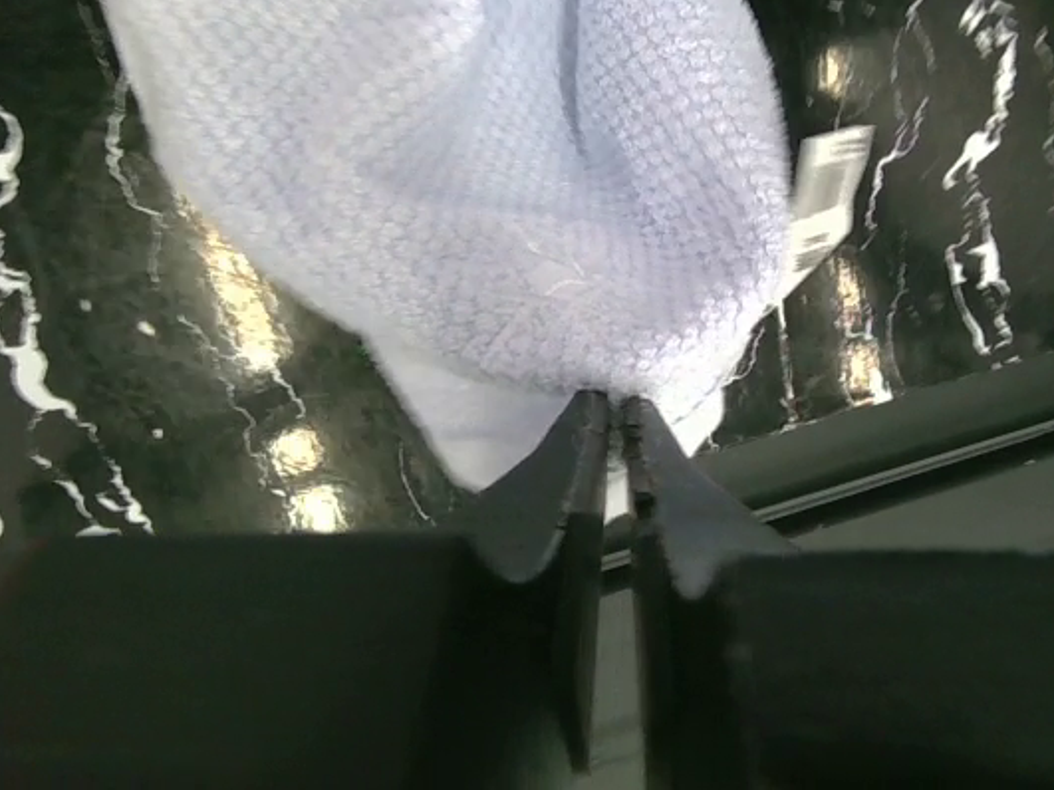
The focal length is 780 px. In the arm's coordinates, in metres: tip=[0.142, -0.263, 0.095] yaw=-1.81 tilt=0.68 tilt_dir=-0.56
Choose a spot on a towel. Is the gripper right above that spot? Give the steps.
Towel: pixel (453, 74)
Where the gripper would land: (546, 322)
Error right in the image ≈ -0.027 m
Error up in the image ≈ 0.067 m
Image right, in the arm's axes = (cos(yaw), sin(yaw)) = (cos(-1.81), sin(-1.81)) = (-0.237, -0.972)
Image up, in the arm's axes = (-sin(yaw), cos(yaw)) = (0.972, -0.237)
Move = error right · image right + error up · image up = -0.027 · (-0.237, -0.972) + 0.067 · (0.972, -0.237) = (0.072, 0.010) m
Target = tip + move = (0.142, -0.263) + (0.072, 0.010) = (0.214, -0.253) m
Length of the move = √(0.072² + 0.010²) = 0.073 m
Lined up (within 0.02 m)? 0.073 ≥ 0.02, so no
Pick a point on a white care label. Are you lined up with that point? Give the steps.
White care label: pixel (832, 159)
Where the gripper would land: (546, 322)
Error right in the image ≈ 0.089 m
Error up in the image ≈ 0.048 m
Image right, in the arm's axes = (cos(yaw), sin(yaw)) = (cos(-1.81), sin(-1.81)) = (-0.237, -0.972)
Image up, in the arm's axes = (-sin(yaw), cos(yaw)) = (0.972, -0.237)
Move = error right · image right + error up · image up = 0.089 · (-0.237, -0.972) + 0.048 · (0.972, -0.237) = (0.026, -0.098) m
Target = tip + move = (0.142, -0.263) + (0.026, -0.098) = (0.168, -0.361) m
Length of the move = √(0.026² + (-0.098)²) = 0.101 m
Lined up (within 0.02 m)? 0.101 ≥ 0.02, so no
